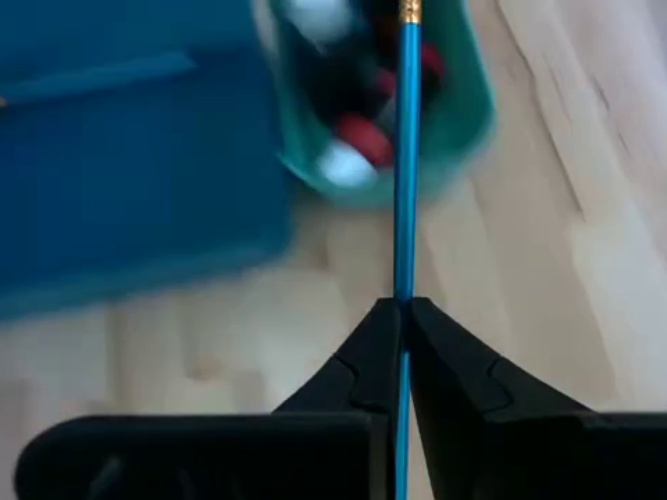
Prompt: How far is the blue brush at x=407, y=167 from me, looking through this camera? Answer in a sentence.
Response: I'd estimate 10.0 centimetres.

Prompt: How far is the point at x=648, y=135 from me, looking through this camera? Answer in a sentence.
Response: I'd estimate 25.4 centimetres.

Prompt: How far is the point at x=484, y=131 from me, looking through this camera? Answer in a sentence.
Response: I'd estimate 20.2 centimetres.

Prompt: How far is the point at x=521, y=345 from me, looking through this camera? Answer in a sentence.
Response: I'd estimate 23.2 centimetres.

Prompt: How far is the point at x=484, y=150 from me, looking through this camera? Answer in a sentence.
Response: I'd estimate 26.6 centimetres.

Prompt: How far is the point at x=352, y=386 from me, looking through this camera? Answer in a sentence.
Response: I'd estimate 6.5 centimetres.

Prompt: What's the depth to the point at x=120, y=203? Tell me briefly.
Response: Approximately 28.7 centimetres.

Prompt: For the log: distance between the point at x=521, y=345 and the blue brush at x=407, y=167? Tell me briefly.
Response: Just about 17.1 centimetres.

